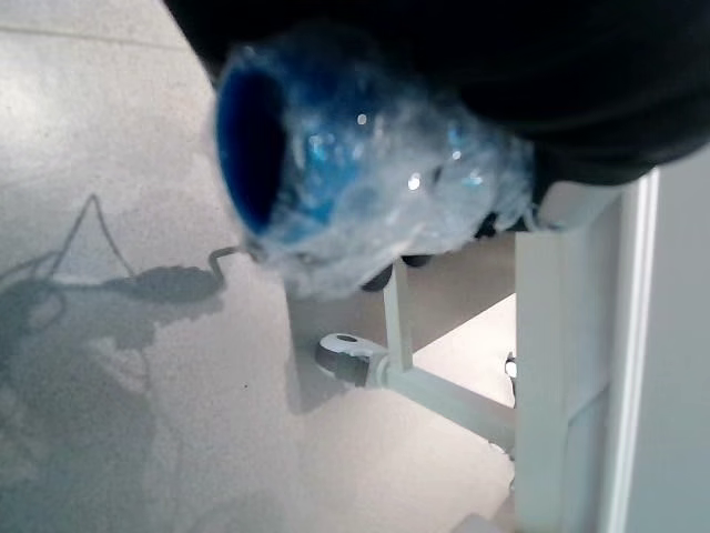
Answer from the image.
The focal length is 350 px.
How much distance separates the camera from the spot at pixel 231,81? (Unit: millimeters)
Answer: 92
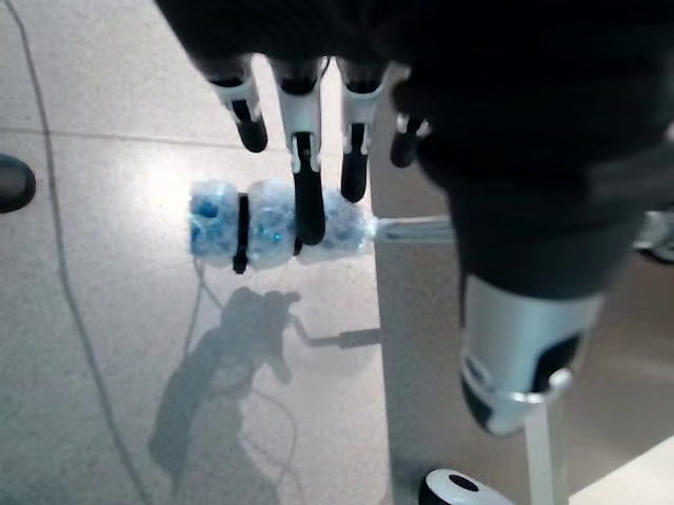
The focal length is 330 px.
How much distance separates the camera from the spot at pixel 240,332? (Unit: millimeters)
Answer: 425
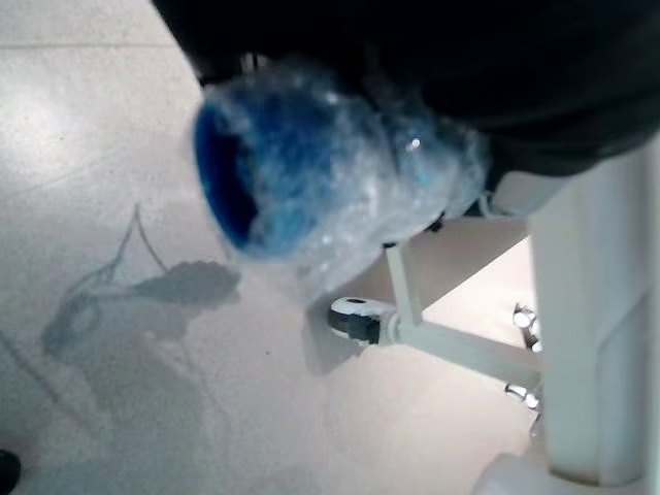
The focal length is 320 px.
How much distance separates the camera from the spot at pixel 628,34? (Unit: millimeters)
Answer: 65
